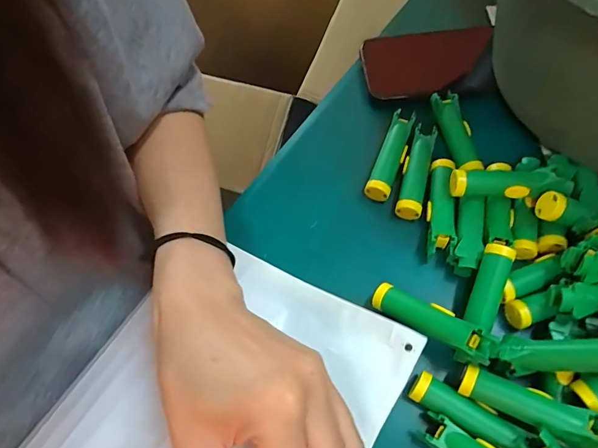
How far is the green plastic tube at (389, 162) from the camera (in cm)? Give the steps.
Edge pixels: (412, 114), (376, 202)
Real span ≈ 7.6 cm
Span in the image = √((412 - 376)² + (202 - 114)²) = 95 px
Focal length ≈ 410 px
Distance = focal length × real span / span in the image = 410 × 7.6 / 95 = 32.8 cm
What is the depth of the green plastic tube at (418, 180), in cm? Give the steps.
Edge pixels: (423, 130), (404, 220)
Real span ≈ 7.2 cm
Span in the image = √((423 - 404)² + (220 - 130)²) = 92 px
Distance = focal length × real span / span in the image = 410 × 7.2 / 92 = 32.1 cm
